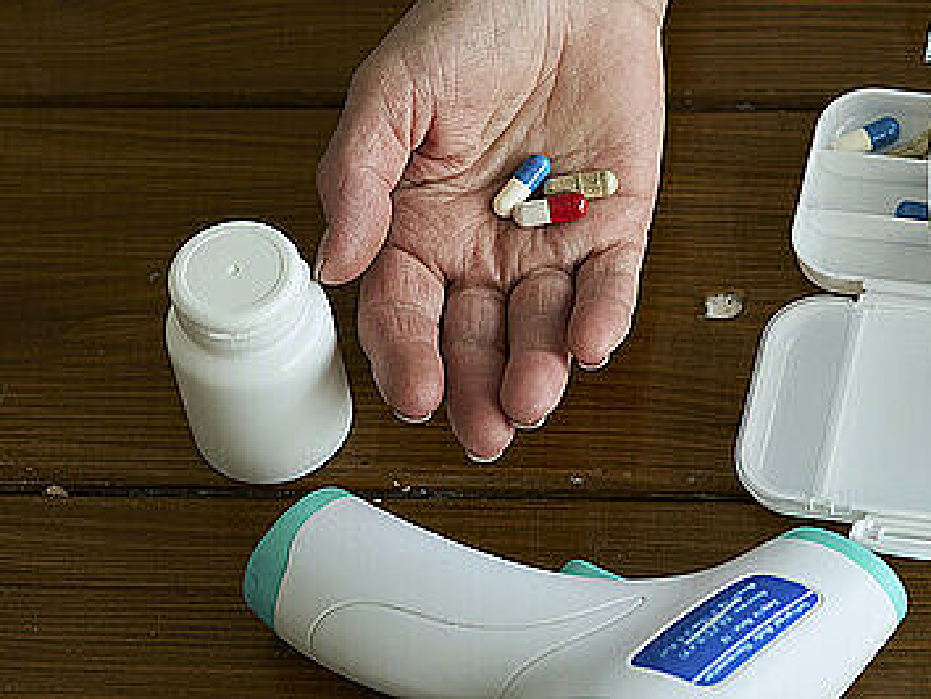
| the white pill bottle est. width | 48 mm |
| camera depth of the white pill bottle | 959 mm |
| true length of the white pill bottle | 79 mm |
